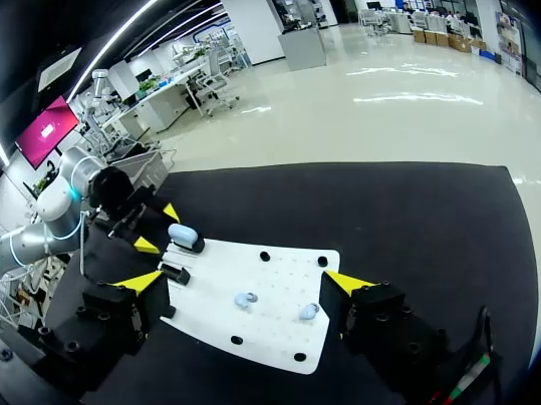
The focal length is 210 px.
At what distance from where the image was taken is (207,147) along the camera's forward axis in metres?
2.385

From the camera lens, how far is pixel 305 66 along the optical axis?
3.392m

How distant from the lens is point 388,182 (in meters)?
0.309

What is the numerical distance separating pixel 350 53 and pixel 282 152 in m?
3.478

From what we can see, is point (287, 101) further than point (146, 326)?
Yes

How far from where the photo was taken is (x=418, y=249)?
0.742ft

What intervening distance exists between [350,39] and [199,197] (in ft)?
19.318

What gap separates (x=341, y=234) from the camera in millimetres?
283

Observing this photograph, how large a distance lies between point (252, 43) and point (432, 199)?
5.275 meters

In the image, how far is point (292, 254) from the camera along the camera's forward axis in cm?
28.4

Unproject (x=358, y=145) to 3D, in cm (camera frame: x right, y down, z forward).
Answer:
(71.4, -44.9, 156.0)

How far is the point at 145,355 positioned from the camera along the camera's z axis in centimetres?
22.5

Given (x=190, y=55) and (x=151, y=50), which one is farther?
(x=151, y=50)

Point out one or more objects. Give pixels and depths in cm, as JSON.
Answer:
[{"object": "earbuds", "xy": [244, 299], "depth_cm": 25.8}, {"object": "board", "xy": [273, 343], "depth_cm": 20.9}]

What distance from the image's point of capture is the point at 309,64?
10.968ft

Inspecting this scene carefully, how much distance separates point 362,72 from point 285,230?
3.311 m

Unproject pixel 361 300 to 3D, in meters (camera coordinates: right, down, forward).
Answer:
(0.036, 0.038, 0.071)
